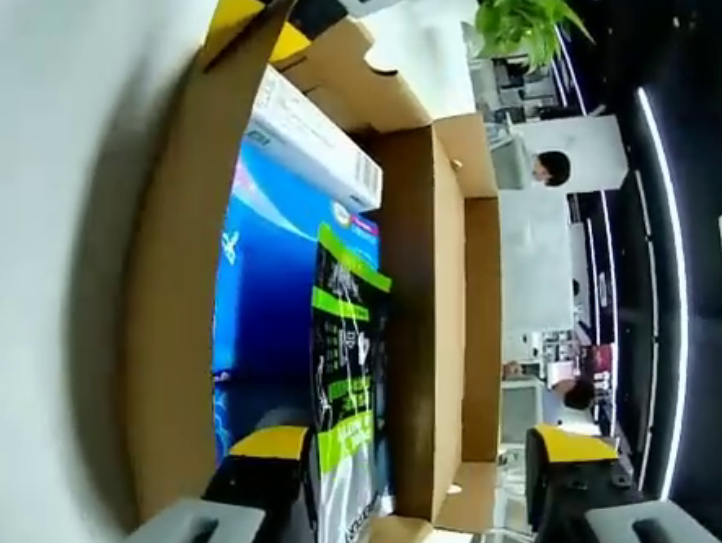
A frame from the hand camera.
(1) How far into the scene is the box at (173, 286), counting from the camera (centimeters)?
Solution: 10.7 cm
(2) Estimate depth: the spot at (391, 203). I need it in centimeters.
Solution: 23.7 cm
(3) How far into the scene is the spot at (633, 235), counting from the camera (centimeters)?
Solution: 353.8 cm
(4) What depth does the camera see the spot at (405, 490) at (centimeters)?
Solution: 19.0 cm
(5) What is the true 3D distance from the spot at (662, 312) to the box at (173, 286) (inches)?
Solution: 178.0 in
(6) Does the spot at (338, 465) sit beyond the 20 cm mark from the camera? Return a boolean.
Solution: False
